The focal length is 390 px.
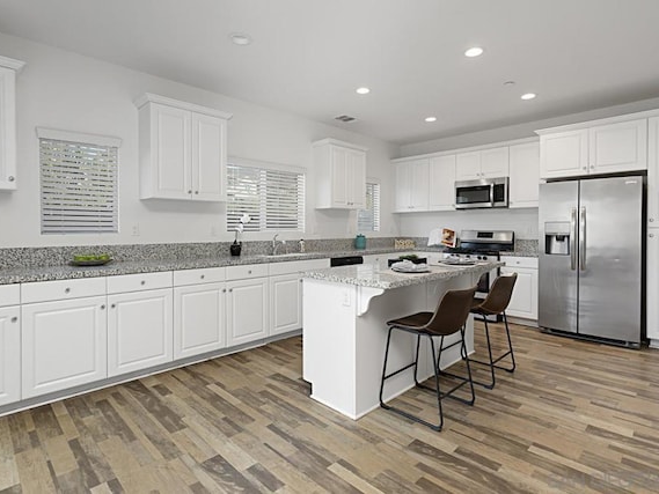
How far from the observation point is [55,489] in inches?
72.4

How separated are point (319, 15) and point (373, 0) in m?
0.41

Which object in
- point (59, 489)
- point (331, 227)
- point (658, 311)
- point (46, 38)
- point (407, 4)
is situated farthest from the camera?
point (331, 227)

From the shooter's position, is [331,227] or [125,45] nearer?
[125,45]

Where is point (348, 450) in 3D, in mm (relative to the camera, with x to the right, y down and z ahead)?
(104, 1150, 2193)

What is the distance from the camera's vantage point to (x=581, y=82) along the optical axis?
156 inches

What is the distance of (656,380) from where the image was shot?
3.25 meters

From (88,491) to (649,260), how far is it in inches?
203

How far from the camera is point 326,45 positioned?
318 centimetres

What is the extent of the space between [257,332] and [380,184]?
357 cm

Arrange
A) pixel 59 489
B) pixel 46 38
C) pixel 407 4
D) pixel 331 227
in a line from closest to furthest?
pixel 59 489 < pixel 407 4 < pixel 46 38 < pixel 331 227

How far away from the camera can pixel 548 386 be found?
10.2ft

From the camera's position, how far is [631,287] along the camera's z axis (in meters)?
4.10

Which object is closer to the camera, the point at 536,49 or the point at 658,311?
the point at 536,49

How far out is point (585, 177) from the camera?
462 centimetres

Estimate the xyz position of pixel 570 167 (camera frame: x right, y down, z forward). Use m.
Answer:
(2.82, -0.93, 4.58)

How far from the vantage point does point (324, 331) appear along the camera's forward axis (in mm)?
2801

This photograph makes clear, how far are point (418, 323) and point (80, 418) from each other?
7.60ft

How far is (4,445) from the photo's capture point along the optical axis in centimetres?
220

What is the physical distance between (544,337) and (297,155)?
3.75 m

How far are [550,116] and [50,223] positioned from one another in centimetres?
579

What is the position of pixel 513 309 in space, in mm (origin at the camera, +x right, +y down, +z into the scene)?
(2437, 829, 5171)

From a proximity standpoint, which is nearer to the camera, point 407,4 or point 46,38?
point 407,4
